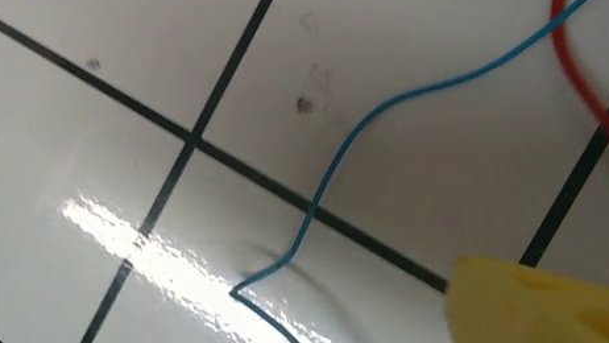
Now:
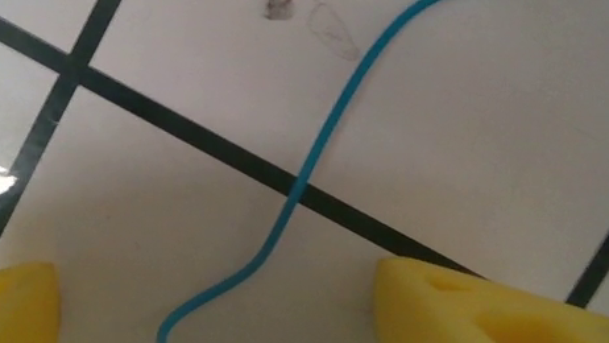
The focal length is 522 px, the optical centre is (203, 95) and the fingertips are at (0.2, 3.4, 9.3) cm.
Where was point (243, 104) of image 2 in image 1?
[285, 161]
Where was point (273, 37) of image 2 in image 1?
[301, 123]
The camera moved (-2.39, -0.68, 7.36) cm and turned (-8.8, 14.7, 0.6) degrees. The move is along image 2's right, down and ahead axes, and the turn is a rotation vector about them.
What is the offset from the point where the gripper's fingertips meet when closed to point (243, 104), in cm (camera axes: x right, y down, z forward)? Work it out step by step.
In image 1: (285, 161)
Lens distortion: small
With the camera's turn undone = (285, 161) rotated by (8.8, -14.7, -0.6) degrees = (150, 80)
Disparity in x = 150 - 243 = -93 px
Pixels from centre = 150 - 203 = -53 px
Depth = (focal length * move right - pixels from centre * move ahead) / disparity = (522 * (-2.39) - (-53) * 7.36) / (-93) = (-1247.58 - (-390.08)) / (-93) = -857.5 / (-93) = 9.2 cm
Right of the camera = (x - centre x) * depth / focal length = (243 - 203) * 9.2 / 522 = 0.7 cm
Down from the camera = (y - centre y) * depth / focal length = (104 - 95) * 9.2 / 522 = 0.2 cm
From the fingertips = (right, down, depth) - fingertips = (0.7, 0.2, 9.2) - (0.2, 3.4, 9.3) = (0.5, -3.2, -0.1) cm
Is that point where the fingertips would close? no
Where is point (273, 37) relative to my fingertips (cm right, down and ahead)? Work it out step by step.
In image 1: (301, 123)
Lens distortion: small
With the camera's turn undone = (301, 123) rotated by (8.8, -14.7, -0.6) degrees = (166, 42)
Disparity in x = 166 - 273 = -107 px
Pixels from centre = 166 - 203 = -37 px
Depth = (focal length * move right - pixels from centre * move ahead) / disparity = (522 * (-2.39) - (-37) * 7.36) / (-107) = (-1247.58 - (-272.32)) / (-107) = -975.26 / (-107) = 9.1 cm
Right of the camera = (x - centre x) * depth / focal length = (273 - 203) * 9.1 / 522 = 1.2 cm
Down from the camera = (y - centre y) * depth / focal length = (37 - 95) * 9.1 / 522 = -1.0 cm
From the fingertips = (right, down, depth) - fingertips = (1.2, -1.0, 9.1) - (0.2, 3.4, 9.3) = (1.0, -4.4, -0.2) cm
Is that point where the fingertips would close? no
